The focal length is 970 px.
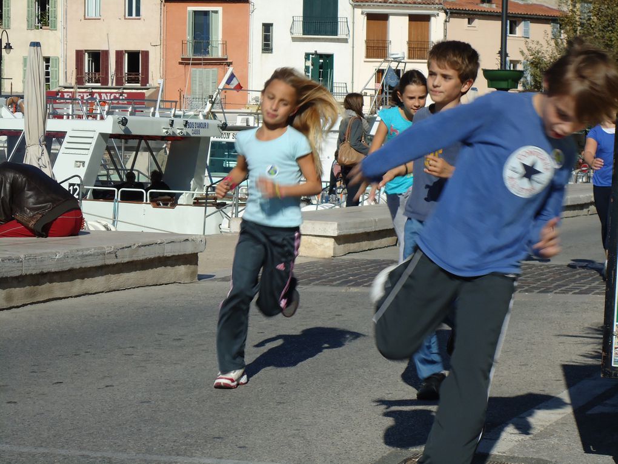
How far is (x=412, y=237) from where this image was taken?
5.39 metres

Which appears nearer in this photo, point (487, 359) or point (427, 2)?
point (487, 359)

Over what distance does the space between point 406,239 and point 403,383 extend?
2.81 feet

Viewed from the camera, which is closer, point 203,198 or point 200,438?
point 200,438

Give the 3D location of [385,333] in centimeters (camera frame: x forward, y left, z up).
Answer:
(362, -28, -38)

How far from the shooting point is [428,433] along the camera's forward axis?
4.62 m

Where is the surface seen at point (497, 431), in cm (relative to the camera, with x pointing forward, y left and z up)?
(464, -90, -95)

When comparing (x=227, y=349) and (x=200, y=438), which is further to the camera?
(x=227, y=349)

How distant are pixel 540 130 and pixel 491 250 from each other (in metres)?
0.46

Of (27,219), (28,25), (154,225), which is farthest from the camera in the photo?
(28,25)

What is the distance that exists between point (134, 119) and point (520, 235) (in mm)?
18492

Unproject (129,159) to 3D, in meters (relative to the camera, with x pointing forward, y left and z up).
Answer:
(22.62, 4.16, 1.68)

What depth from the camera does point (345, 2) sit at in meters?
55.2

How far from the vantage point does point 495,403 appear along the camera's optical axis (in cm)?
523

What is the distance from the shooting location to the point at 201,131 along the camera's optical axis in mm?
23266

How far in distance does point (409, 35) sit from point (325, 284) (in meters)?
47.9

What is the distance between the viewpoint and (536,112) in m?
3.44

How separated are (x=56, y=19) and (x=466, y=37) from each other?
23556mm

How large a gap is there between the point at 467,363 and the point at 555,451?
45.1 inches

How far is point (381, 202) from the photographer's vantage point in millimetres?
19844

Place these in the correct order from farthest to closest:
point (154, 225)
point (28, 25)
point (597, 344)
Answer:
1. point (28, 25)
2. point (154, 225)
3. point (597, 344)

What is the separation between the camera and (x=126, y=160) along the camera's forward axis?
74.0 feet

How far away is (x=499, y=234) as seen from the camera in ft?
11.4
